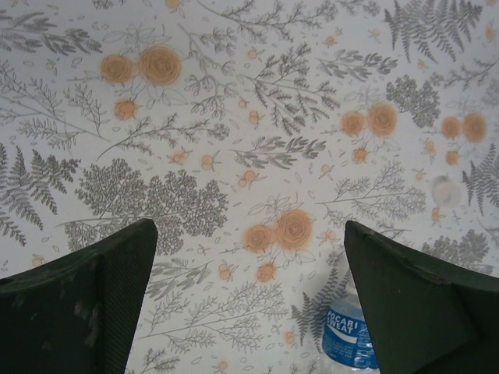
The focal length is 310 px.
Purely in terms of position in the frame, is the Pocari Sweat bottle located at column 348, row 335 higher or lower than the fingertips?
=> The Pocari Sweat bottle located at column 348, row 335 is lower in the frame.
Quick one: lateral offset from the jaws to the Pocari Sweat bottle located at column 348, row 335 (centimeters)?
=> 10.1 centimeters right to line up with the Pocari Sweat bottle located at column 348, row 335.
